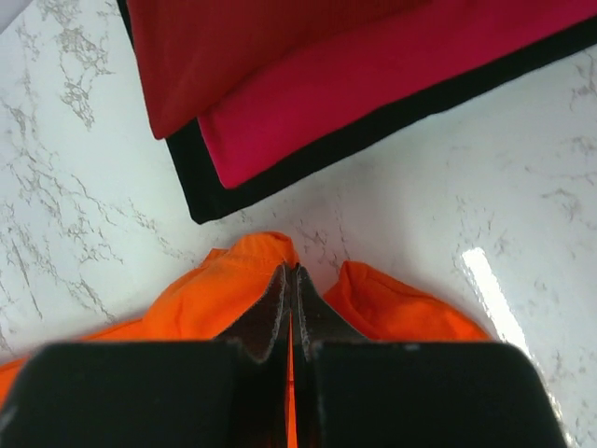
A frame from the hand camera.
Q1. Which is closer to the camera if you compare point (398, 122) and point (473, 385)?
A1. point (473, 385)

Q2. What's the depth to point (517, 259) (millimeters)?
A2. 210 mm

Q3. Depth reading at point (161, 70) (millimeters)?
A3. 200 mm

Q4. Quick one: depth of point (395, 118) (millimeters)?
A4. 200 mm

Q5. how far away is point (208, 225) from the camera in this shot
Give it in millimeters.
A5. 284 mm

